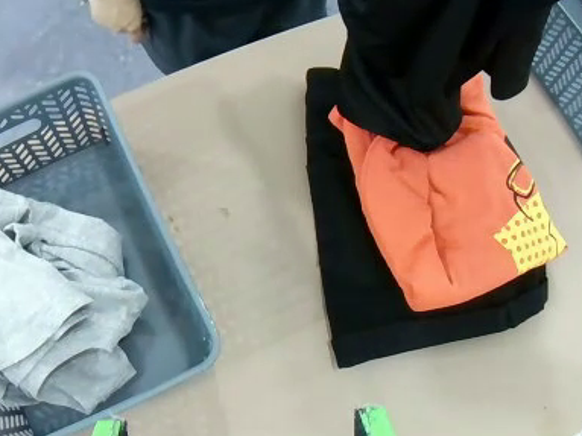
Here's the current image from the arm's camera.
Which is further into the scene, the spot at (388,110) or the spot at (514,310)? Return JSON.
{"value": "spot at (514,310)"}
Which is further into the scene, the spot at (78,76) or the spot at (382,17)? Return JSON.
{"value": "spot at (78,76)"}
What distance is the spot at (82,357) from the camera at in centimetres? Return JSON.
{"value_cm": 47.7}
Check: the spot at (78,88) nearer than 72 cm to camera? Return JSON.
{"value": true}
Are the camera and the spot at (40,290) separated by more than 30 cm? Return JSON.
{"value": true}
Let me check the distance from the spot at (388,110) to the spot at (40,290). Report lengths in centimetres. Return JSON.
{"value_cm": 34.1}
